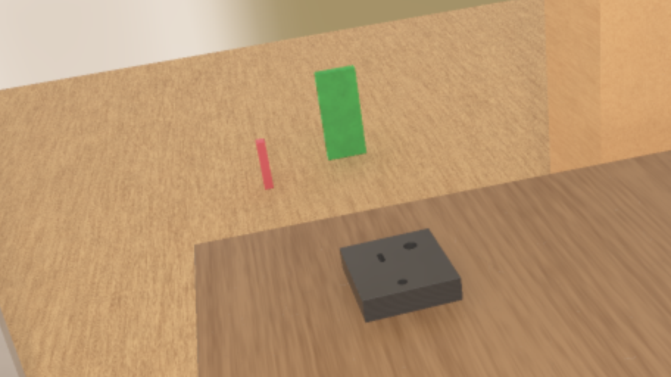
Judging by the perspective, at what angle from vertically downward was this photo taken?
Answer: 65°.
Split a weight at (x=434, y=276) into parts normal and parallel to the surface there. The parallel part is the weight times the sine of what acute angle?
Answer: 2°.
